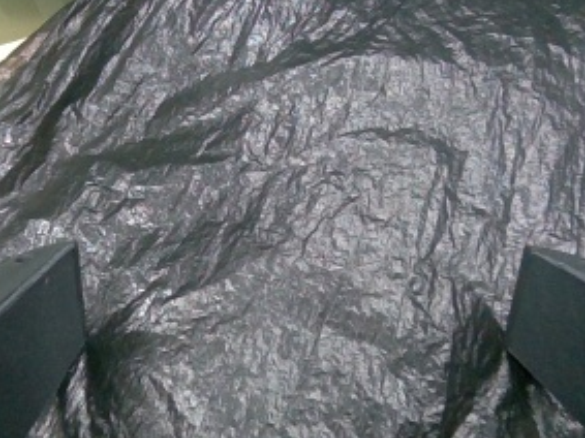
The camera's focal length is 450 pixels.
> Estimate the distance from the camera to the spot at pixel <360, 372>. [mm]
103 mm.
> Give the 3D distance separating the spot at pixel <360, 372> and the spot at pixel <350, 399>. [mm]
7 mm.
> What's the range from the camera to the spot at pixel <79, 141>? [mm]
121 mm.
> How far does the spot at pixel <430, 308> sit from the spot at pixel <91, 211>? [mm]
88 mm.
